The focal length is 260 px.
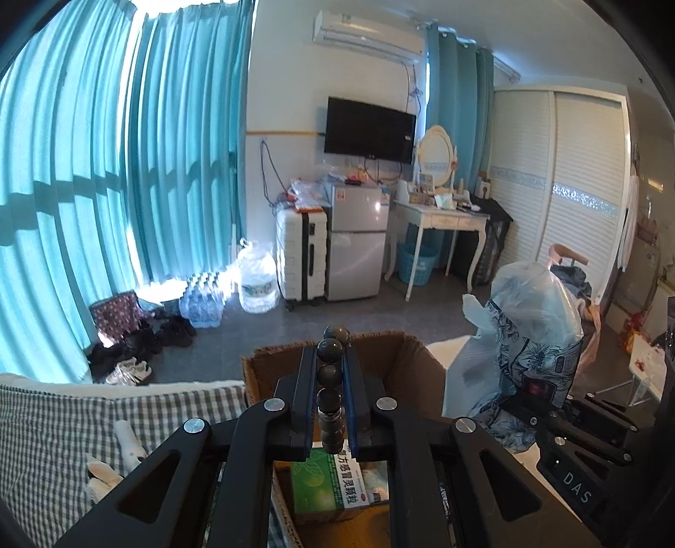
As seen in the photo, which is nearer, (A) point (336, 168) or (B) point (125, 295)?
(B) point (125, 295)

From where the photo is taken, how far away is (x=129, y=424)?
0.289m

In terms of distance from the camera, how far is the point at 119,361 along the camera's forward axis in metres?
1.049

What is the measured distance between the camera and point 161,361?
1172 mm

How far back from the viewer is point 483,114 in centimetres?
167.5

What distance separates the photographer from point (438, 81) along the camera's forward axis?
4.924 ft

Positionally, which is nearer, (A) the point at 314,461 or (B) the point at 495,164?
(A) the point at 314,461

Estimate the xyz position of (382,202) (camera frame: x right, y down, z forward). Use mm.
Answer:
(353, -563, 1594)

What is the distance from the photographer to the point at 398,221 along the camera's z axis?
2.044 m

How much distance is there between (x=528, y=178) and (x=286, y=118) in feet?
6.734

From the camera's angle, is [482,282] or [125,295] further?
[482,282]

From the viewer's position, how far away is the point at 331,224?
61.42 inches

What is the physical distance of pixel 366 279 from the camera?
1.821 metres

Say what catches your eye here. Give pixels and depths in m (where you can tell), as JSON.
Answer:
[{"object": "dark bead bracelet", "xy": [328, 379]}, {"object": "open cardboard box", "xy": [417, 358], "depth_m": 0.335}, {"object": "green medicine carton", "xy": [325, 484], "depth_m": 0.216}]

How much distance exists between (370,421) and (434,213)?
183.1 cm

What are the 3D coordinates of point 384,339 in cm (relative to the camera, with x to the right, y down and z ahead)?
(7.8, 6.8, 34.4)

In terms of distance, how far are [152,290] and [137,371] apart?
935 mm

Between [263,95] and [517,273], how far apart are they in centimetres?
190.9
